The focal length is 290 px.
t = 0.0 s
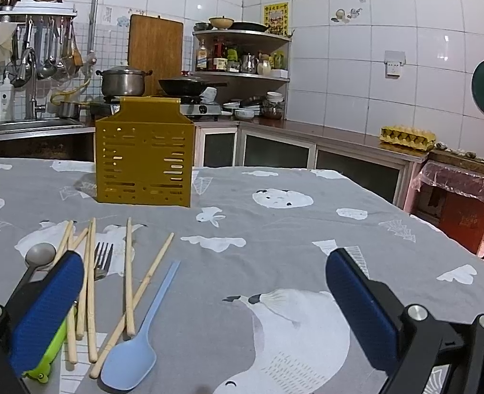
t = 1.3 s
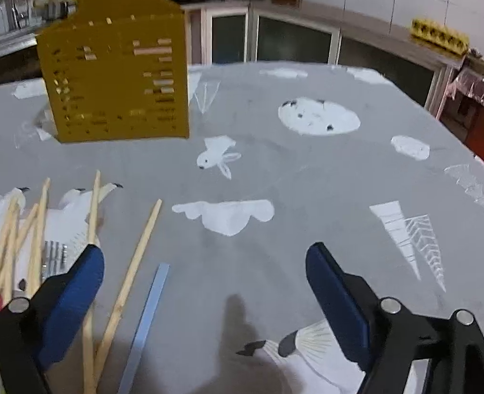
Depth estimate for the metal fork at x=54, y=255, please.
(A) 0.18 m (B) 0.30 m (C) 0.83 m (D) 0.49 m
(A)
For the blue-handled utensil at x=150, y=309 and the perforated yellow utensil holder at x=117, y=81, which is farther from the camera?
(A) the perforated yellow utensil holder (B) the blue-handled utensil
(A)
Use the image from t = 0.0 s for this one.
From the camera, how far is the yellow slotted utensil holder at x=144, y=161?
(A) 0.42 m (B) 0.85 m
(A)
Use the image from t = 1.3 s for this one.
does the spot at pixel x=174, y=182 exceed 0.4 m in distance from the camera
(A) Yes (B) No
(B)
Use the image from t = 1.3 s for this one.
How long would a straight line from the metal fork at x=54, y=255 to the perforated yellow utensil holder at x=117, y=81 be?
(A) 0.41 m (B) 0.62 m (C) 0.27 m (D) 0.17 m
(D)
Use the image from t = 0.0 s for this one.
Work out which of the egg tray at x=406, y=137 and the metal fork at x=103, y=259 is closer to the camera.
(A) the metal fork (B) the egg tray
(A)
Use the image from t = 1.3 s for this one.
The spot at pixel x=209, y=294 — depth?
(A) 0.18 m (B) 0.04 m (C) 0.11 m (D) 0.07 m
(A)
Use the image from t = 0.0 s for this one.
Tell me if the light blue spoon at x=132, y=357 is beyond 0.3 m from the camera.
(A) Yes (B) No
(B)
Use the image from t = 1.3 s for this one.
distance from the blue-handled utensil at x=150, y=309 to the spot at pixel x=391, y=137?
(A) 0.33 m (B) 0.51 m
(A)
